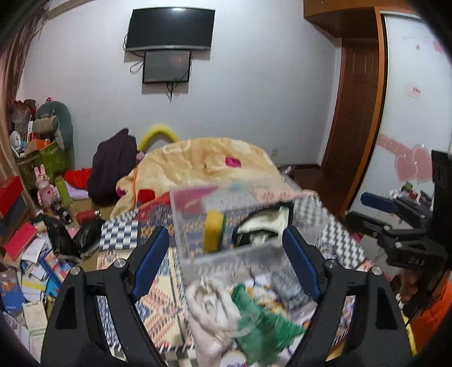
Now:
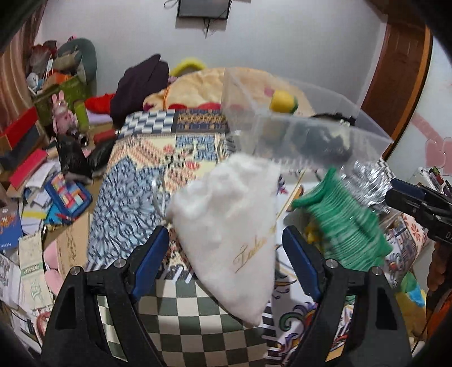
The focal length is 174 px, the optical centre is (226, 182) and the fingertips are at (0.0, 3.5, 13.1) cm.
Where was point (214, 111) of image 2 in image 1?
[168, 220]
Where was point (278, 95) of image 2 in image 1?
[209, 221]
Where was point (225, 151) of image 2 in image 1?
[176, 265]
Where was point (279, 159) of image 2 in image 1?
[217, 267]
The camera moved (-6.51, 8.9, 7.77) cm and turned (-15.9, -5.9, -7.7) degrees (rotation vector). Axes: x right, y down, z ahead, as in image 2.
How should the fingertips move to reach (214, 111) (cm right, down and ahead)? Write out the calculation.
In image 1: (168, 220)
Lens distortion: too large to triangulate
Depth by eye ≈ 28.0 cm
Right of the camera ≈ -2.1 cm
Down from the camera ≈ -12.1 cm
Offset = (right, down, depth) - fingertips = (-2.1, -12.1, 28.0) - (0.0, 3.5, 13.1) = (-2.1, -15.6, 14.9) cm
Between the fingers? no
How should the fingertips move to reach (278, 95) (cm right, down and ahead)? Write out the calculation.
In image 1: (209, 221)
Lens distortion: too large to triangulate
Depth by eye ≈ 18.6 cm
Right of the camera ≈ 6.3 cm
Down from the camera ≈ -10.6 cm
Offset = (right, down, depth) - fingertips = (6.3, -10.6, 18.6) - (0.0, 3.5, 13.1) = (6.3, -14.1, 5.5) cm
Between the fingers? no
